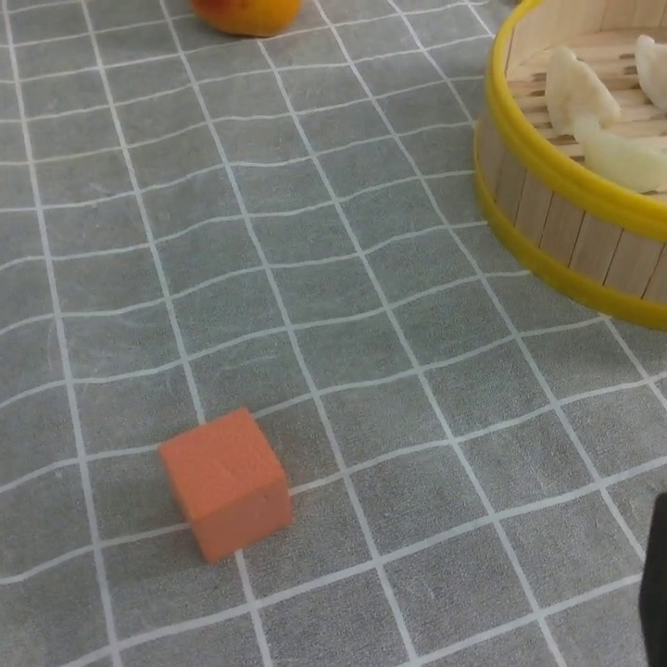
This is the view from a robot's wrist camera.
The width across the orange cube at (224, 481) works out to 4 cm.
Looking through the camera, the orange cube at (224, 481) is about 30 cm away.
